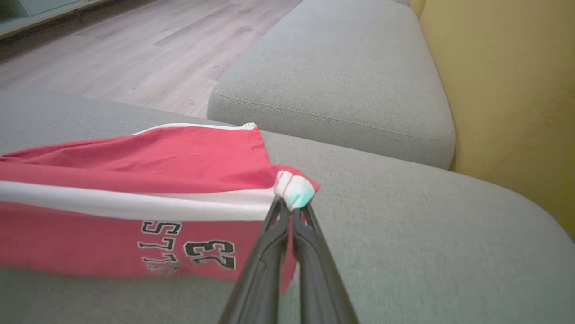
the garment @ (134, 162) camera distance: 261 millimetres
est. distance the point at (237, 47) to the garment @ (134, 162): 1481 millimetres
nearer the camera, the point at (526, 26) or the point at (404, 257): the point at (404, 257)
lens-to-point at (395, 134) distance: 431 millimetres
